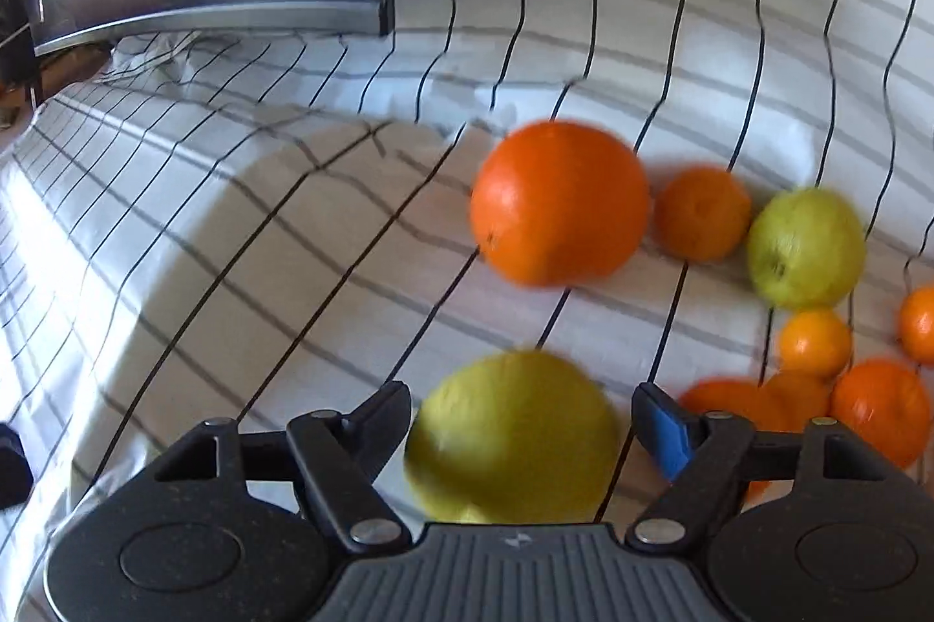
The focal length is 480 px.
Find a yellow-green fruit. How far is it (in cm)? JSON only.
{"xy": [518, 440], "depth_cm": 10.5}
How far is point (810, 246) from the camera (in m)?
0.177
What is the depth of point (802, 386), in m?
0.158
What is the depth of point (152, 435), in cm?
15.2
